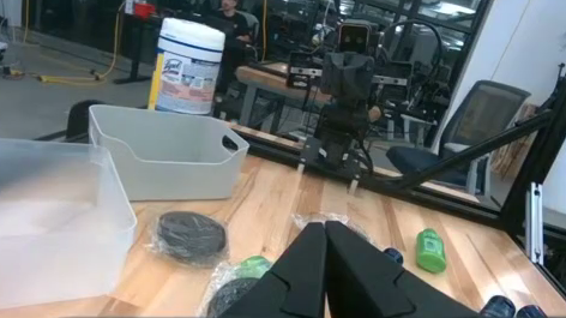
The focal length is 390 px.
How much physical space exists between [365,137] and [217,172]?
0.332 meters

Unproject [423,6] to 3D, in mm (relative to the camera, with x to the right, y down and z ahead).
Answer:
(1509, -1630, 4133)

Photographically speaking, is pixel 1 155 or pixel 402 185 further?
pixel 402 185

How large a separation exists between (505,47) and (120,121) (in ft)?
13.886

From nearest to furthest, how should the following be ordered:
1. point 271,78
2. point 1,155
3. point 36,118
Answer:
1. point 1,155
2. point 271,78
3. point 36,118

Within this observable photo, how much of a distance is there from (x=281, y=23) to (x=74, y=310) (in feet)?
13.313

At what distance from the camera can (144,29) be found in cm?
472.0

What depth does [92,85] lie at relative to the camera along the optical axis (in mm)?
4207

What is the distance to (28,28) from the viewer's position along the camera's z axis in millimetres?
4849

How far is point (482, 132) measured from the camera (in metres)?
2.368

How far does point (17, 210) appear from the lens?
40.3cm

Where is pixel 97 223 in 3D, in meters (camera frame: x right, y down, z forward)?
(-0.199, 0.070, 0.419)

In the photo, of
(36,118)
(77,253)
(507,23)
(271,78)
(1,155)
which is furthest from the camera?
(507,23)

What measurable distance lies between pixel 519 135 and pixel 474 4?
3.994m

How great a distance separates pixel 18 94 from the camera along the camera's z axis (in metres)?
3.436

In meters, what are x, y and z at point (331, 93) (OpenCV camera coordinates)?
(0.071, -0.096, 0.570)

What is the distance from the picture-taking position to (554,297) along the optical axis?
528 mm

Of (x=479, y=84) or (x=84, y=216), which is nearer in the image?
(x=84, y=216)

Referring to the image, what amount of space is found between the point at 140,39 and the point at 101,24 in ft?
2.014

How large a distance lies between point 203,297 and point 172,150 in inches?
12.55

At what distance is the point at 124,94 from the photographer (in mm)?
4156

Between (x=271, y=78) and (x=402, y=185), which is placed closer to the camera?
(x=402, y=185)

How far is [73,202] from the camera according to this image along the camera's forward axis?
1.460 ft
